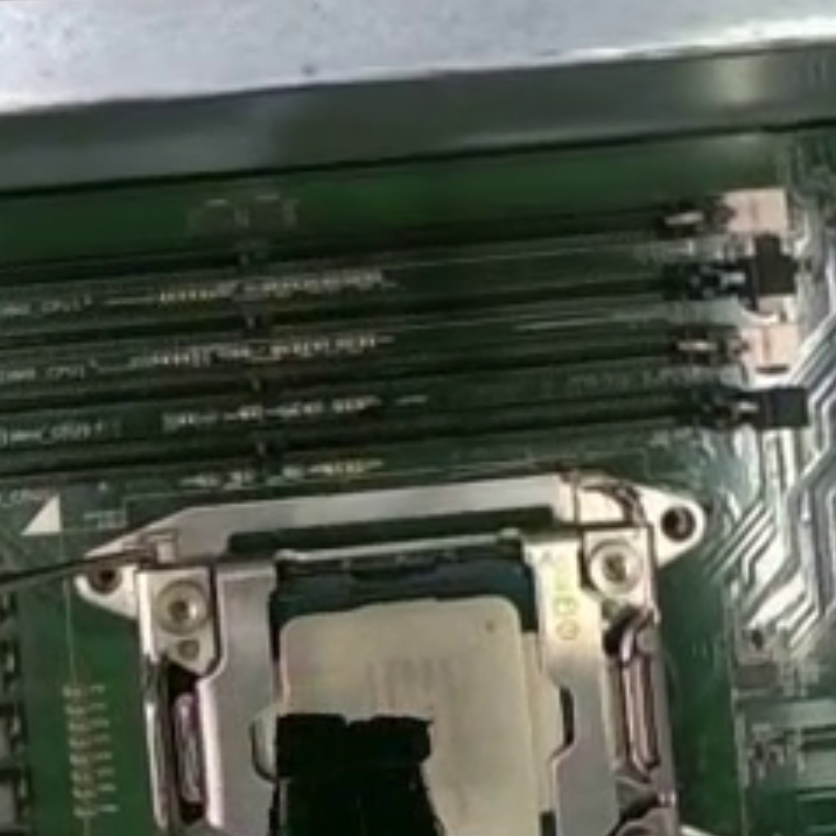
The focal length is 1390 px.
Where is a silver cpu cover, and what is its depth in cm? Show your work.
Location: (487, 610)
Endpoints: (149, 722), (661, 679)
Span in pixels = sqrt((661 - 149)**2 + (722 - 679)**2) = 514 px
Actual span ~ 8.2 cm
Distance from the camera = focal length * actual span / span in pixels = 1390 * 8.2 / 514 = 22.2 cm
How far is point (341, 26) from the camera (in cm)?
8.0
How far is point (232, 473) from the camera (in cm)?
22.6
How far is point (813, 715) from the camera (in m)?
0.23
